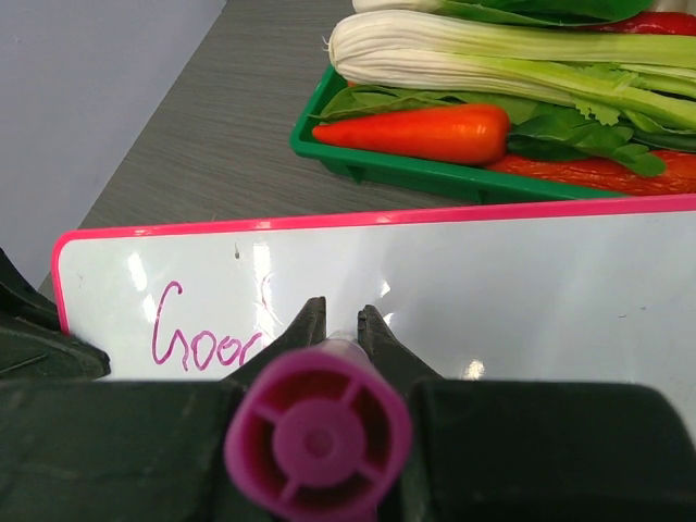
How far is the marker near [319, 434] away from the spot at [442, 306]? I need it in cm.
A string stretched from the marker near [319, 434] to the spot at [442, 306] would measure 13.4 cm.
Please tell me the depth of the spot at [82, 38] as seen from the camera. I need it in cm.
Seen from the camera, the spot at [82, 38] lies at a depth of 59.5 cm.
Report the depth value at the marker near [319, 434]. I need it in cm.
The scene depth at the marker near [319, 434] is 4.3 cm.
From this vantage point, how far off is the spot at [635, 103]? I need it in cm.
The camera's distance to the spot at [635, 103] comes out to 26.5 cm.
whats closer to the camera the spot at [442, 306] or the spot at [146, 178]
From the camera's viewpoint, the closer of the spot at [442, 306] and the spot at [146, 178] is the spot at [442, 306].
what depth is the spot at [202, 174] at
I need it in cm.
Seen from the camera, the spot at [202, 174] lies at a depth of 53.4 cm.
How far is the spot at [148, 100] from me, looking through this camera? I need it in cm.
The camera's distance to the spot at [148, 100] comes out to 69.0 cm.
